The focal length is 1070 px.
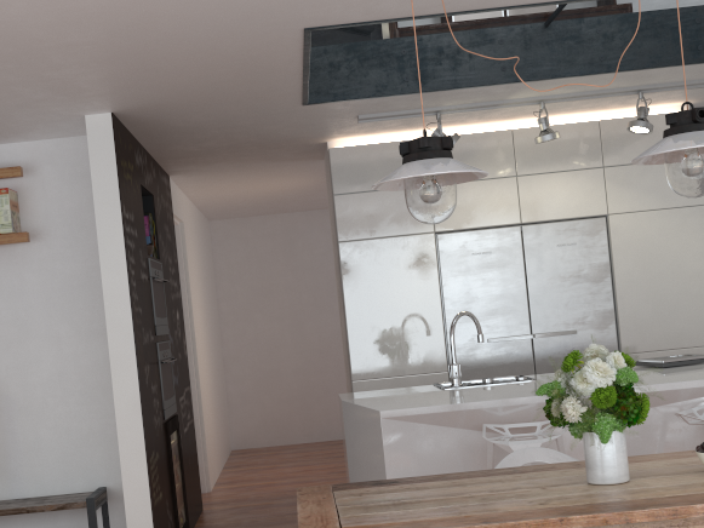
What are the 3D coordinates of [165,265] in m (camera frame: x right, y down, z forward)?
(-1.25, 0.01, 7.13)

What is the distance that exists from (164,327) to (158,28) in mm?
2859

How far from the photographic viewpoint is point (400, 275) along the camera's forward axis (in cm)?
709

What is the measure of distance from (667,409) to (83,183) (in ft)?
11.0

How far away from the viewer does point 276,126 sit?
6472 mm

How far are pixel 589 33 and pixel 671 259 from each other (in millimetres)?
1889

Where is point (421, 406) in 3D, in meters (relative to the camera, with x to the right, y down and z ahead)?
(0.33, 0.68, 5.16)

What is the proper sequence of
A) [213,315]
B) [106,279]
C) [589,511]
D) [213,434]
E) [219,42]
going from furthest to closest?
[213,315]
[213,434]
[106,279]
[219,42]
[589,511]

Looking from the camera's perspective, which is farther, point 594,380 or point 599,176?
point 599,176

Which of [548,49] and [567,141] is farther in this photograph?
[567,141]

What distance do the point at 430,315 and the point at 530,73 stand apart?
1.82m

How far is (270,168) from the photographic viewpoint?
26.9ft

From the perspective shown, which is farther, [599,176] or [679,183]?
[599,176]

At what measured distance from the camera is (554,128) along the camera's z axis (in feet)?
23.6

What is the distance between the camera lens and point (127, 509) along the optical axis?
5.43 meters

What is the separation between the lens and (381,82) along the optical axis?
5906 millimetres

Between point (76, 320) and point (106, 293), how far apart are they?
62 centimetres

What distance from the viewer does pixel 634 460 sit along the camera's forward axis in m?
3.83

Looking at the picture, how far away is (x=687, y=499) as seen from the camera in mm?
3061

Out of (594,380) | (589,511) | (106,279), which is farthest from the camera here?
(106,279)

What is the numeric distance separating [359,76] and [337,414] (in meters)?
6.28

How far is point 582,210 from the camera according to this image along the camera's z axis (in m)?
7.17

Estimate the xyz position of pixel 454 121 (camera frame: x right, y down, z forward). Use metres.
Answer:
(0.65, -0.91, 7.02)
